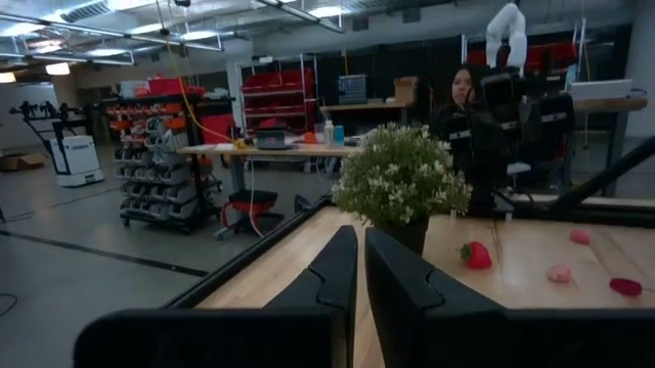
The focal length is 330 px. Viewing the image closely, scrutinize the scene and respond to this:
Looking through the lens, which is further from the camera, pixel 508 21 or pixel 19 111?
pixel 19 111

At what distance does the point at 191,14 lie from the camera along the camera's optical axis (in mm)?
5215

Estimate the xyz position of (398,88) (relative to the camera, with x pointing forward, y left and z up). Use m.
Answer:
(4.811, -1.001, 1.437)

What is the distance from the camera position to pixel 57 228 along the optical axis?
3.556 m

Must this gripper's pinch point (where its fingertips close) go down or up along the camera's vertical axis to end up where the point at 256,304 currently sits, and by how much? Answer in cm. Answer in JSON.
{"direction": "down", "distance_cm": 14.1}

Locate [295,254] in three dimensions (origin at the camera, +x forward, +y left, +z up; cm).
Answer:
(60.1, 6.3, -12.1)

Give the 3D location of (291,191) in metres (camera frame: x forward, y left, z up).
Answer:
(4.041, 0.469, -0.055)

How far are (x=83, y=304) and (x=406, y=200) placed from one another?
2506mm

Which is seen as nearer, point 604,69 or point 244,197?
point 244,197

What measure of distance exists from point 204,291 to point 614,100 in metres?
2.621

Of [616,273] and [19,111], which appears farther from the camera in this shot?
[19,111]

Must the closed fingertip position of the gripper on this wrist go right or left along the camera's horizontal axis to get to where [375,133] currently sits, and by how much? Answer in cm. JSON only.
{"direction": "right", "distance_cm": 6.0}

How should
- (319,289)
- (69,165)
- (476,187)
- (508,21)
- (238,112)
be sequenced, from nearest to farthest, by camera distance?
(319,289) → (476,187) → (508,21) → (238,112) → (69,165)

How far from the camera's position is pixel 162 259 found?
2726 mm

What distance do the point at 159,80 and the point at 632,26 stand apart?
5347 mm

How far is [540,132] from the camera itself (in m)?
0.503

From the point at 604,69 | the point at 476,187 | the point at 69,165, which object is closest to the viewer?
the point at 476,187

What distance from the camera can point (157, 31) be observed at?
17.386 ft

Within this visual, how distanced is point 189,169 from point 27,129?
400.6 cm

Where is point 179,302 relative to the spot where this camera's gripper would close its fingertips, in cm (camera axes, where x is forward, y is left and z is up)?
(33.7, 21.3, -13.7)

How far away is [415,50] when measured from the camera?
4.805 m

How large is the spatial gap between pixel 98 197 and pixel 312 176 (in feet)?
9.961

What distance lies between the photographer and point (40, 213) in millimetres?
4132

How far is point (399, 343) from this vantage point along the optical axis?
7.2cm

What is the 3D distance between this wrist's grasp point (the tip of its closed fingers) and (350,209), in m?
0.403

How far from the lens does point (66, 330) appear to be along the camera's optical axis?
1885mm

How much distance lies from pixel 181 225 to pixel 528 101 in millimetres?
3293
